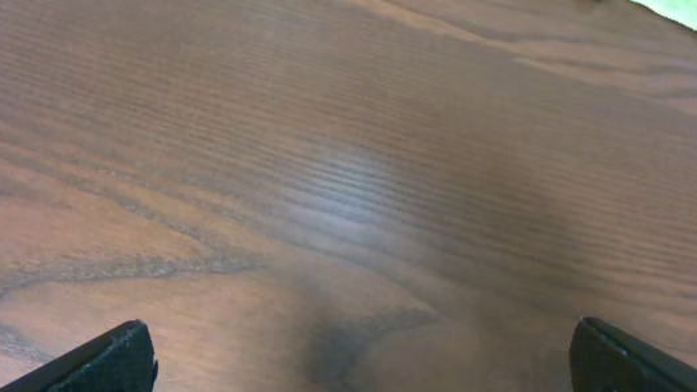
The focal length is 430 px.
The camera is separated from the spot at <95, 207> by one hundred ninety-one millimetres.
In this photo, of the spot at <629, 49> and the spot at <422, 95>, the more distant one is the spot at <629, 49>.
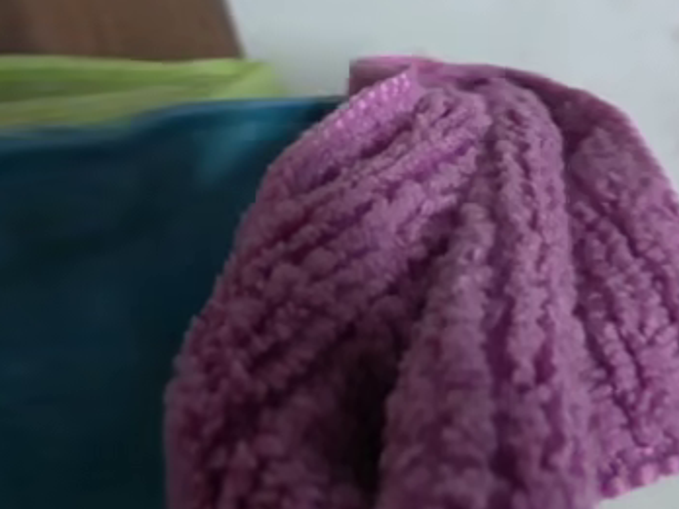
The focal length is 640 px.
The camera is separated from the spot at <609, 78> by two hundred three millimetres.
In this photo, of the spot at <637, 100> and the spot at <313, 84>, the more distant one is the spot at <313, 84>.
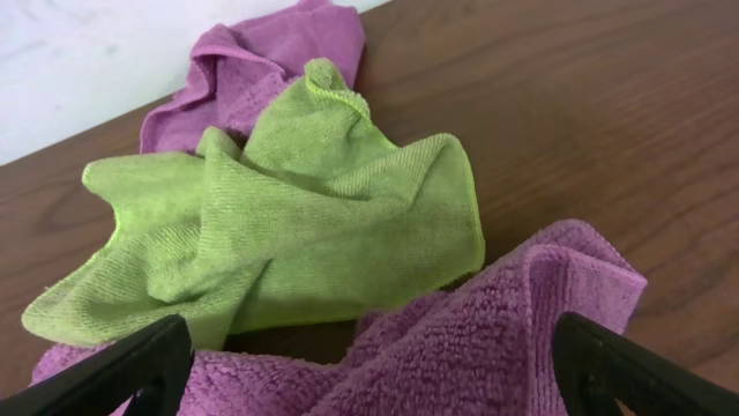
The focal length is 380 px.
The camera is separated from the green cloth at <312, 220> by one hundred eighty-two millimetres.
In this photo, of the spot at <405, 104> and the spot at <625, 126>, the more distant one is the spot at <405, 104>.
